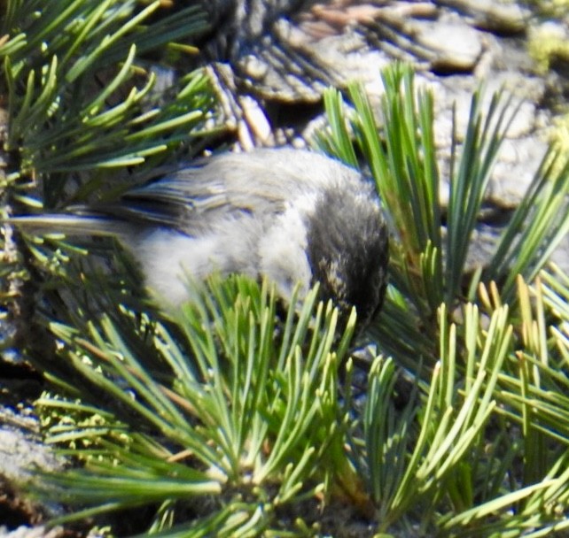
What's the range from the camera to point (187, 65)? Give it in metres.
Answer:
0.429 metres
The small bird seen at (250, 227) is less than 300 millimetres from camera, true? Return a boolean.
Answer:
False
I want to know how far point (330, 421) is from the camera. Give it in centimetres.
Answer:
28.2 centimetres
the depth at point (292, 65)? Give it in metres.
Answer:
0.425 metres
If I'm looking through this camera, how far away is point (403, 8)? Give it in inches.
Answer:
17.0 inches
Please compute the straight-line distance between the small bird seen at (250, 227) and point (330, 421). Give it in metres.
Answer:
0.180 metres
